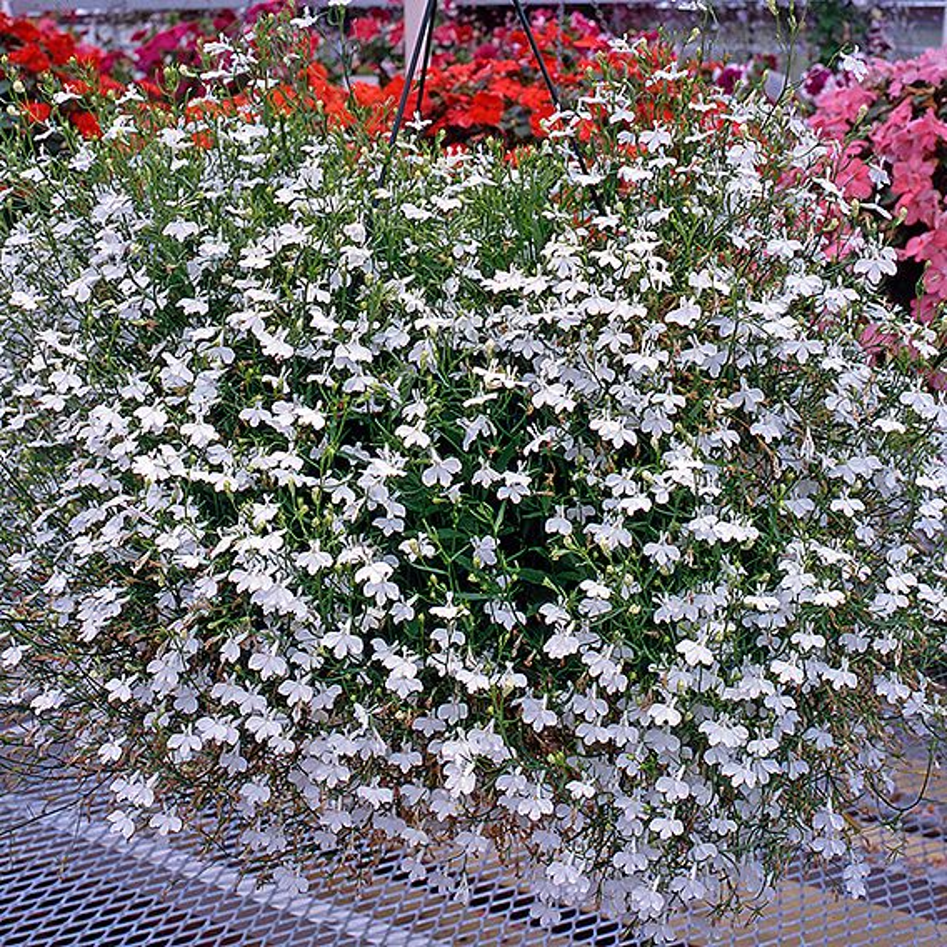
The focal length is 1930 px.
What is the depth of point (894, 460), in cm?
114.1
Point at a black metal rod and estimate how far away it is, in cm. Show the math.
Pixel: (424, 65)
Edge pixels: (419, 114), (432, 17)
Span in the image = sqrt((432 - 419)**2 + (114 - 17)**2) = 98 px
Physical span ~ 6.5 cm
Distance from the camera = focal length * physical span / span in the image = 1930 * 6.5 / 98 = 128.0 cm
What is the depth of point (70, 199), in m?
1.234
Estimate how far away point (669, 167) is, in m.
1.177
